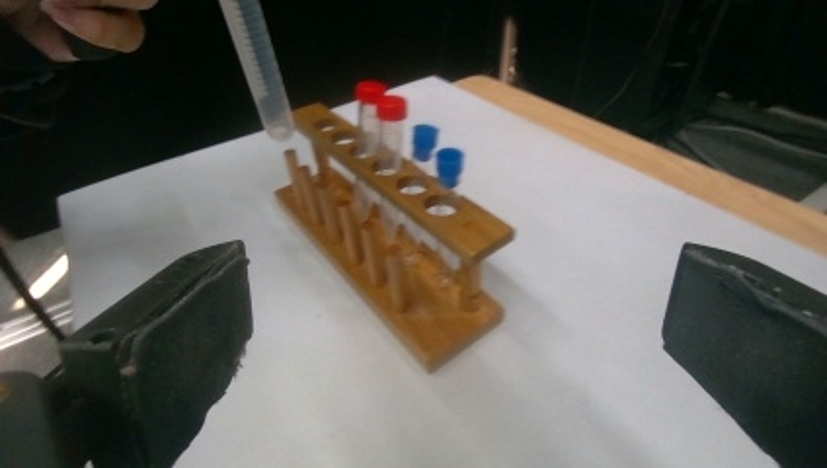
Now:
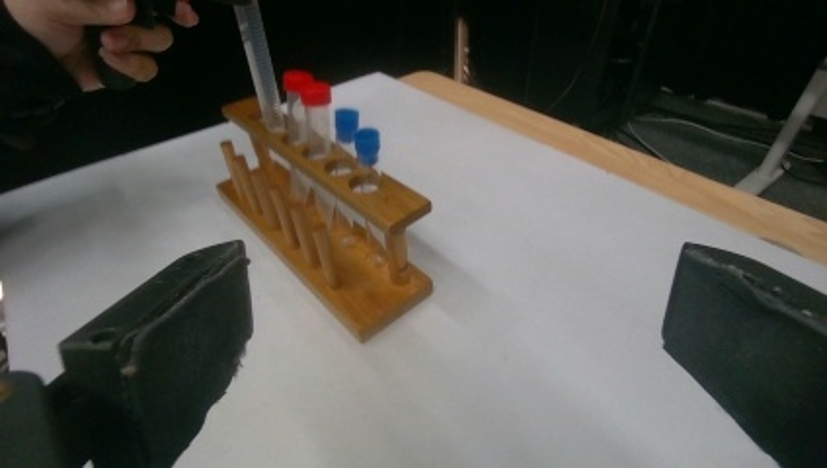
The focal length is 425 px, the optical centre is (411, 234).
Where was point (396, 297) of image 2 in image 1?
[466, 325]
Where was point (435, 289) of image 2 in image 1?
[506, 317]
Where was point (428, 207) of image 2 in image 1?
[511, 236]
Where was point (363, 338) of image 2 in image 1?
[431, 368]
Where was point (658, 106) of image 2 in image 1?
[714, 113]
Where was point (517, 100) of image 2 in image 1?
[564, 103]
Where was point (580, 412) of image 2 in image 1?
out of view
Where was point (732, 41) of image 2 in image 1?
[804, 45]
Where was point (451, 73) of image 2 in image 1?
[497, 73]
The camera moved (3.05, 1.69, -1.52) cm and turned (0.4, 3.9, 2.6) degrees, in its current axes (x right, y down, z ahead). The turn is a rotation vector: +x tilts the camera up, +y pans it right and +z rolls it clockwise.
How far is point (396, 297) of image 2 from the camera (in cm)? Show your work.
Match in image 1: (466, 325)
Lens distortion: small
Corrected for the turn = (466, 325) rotated by (-0.4, -3.9, -2.6) degrees = (441, 326)
Disparity in x = 441 - 396 = 45 px
Pixels from centre = 441 - 411 = 30 px
Depth = (focal length * move right - pixels from centre * move ahead) / disparity = (425 * 3.05 - 30 * (-1.52)) / 45 = (1296.25 - (-45.6)) / 45 = 1341.85 / 45 = 29.8 cm
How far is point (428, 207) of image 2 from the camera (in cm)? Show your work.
Match in image 1: (511, 236)
Lens distortion: small
Corrected for the turn = (511, 236) rotated by (-0.4, -3.9, -2.6) degrees = (481, 235)
Disparity in x = 481 - 428 = 53 px
Pixels from centre = 481 - 411 = 70 px
Depth = (focal length * move right - pixels from centre * move ahead) / disparity = (425 * 3.05 - 70 * (-1.52)) / 53 = (1296.25 - (-106.4)) / 53 = 1402.65 / 53 = 26.5 cm
